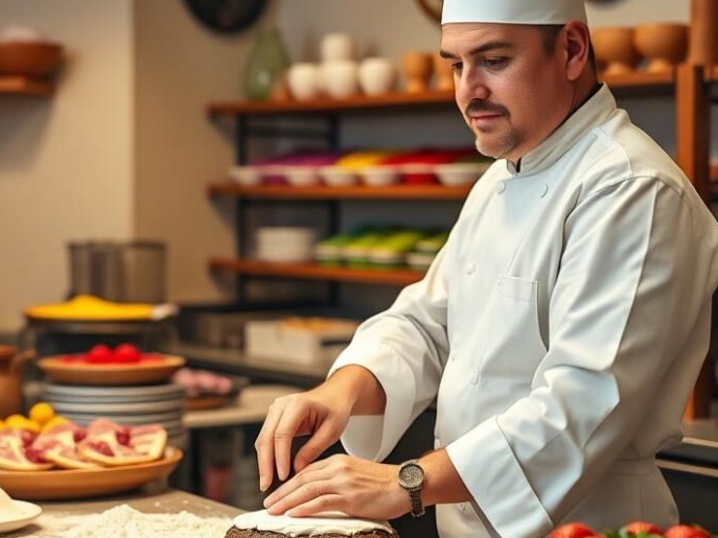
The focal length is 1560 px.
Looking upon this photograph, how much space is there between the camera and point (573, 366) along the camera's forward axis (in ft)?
7.34

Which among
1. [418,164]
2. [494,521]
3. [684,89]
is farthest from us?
[418,164]

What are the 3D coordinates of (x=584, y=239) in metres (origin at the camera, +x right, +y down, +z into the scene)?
(0.34, -0.04, 2.34)

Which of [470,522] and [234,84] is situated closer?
[470,522]

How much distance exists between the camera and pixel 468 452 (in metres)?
2.21

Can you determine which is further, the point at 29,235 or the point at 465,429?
the point at 29,235

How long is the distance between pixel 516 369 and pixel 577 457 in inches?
12.4

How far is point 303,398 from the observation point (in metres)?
2.45

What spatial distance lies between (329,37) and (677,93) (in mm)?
1785

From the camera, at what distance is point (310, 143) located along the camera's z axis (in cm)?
620

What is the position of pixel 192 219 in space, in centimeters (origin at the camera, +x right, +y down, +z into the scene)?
(-64, -19, 602)

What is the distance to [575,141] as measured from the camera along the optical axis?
2.52m

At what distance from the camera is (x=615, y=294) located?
2.27 metres

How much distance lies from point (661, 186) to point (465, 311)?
44 centimetres

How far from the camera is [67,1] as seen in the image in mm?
5707

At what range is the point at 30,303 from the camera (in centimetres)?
582

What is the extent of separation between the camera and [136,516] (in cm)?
253

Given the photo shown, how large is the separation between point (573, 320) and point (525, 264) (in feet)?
0.80

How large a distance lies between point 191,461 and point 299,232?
1.32m

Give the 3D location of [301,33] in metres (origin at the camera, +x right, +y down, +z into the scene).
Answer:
(-0.23, -0.93, 6.17)

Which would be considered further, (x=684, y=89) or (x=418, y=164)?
(x=418, y=164)

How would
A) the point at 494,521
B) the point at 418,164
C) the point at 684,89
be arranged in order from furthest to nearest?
the point at 418,164 → the point at 684,89 → the point at 494,521

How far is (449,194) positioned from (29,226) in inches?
68.1
